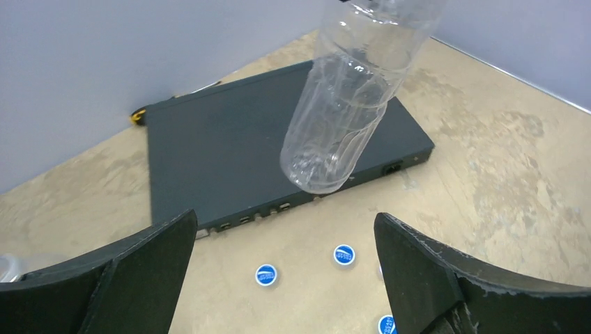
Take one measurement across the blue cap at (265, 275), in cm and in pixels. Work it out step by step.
True size: about 3.0 cm
Edges: (255, 275), (277, 275)
Size in pixels = 277 - 255 = 22 px
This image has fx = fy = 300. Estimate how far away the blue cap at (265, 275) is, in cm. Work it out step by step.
Depth = focal length * true size / size in pixels = 300 * 3.0 / 22 = 40.9 cm
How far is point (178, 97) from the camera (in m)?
0.581
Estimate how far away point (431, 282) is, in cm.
8.5
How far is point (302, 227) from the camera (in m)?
0.454
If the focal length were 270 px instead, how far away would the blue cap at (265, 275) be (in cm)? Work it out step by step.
Depth = focal length * true size / size in pixels = 270 * 3.0 / 22 = 36.8 cm
